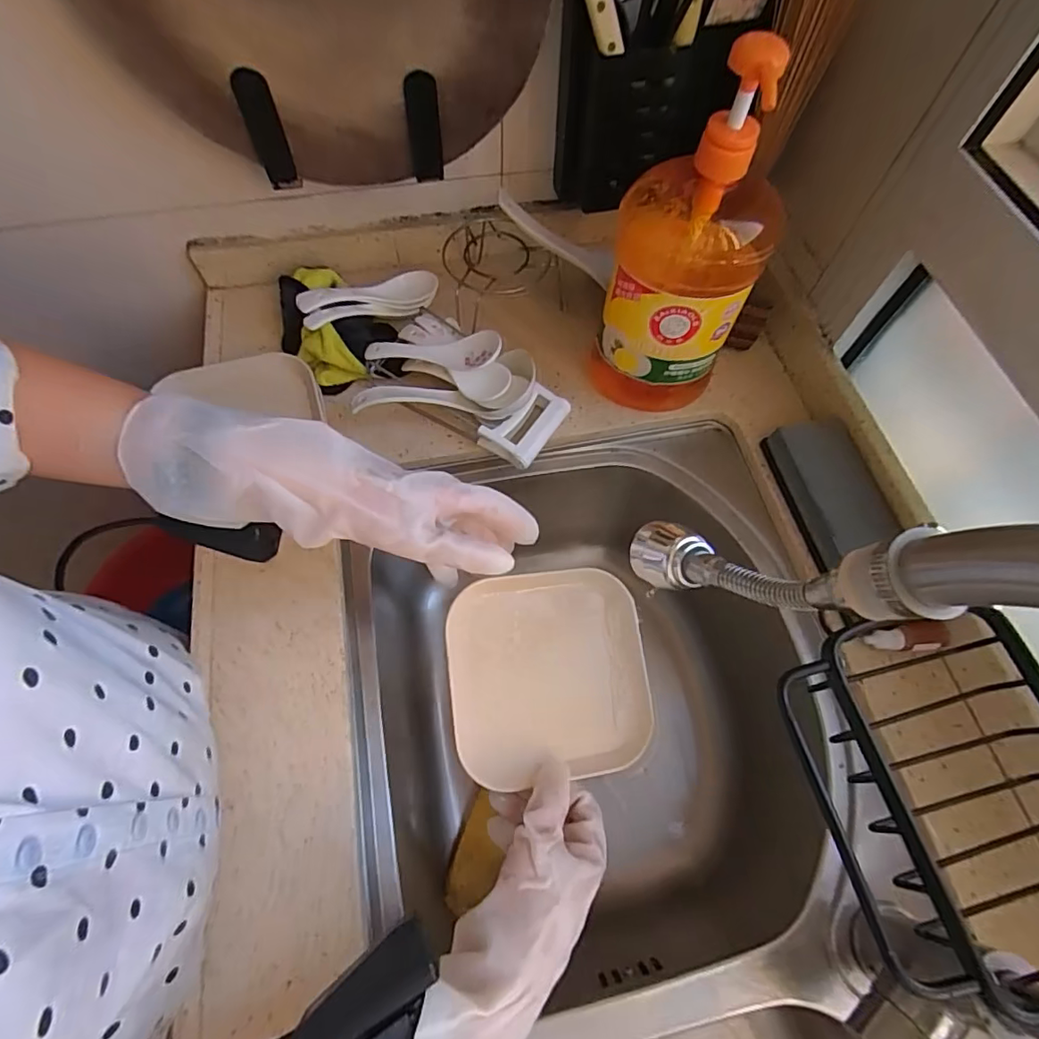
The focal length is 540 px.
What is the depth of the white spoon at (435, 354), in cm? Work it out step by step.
Opposite edges: (366, 361), (502, 346)
Actual size across the line of sight: about 12.7 cm
Apparent size = sqrt((502 - 366)^2 + (361 - 346)^2) = 137 px
Distance from the camera = focal length * actual size / apparent size = 540 * 12.7 / 137 = 50.1 cm
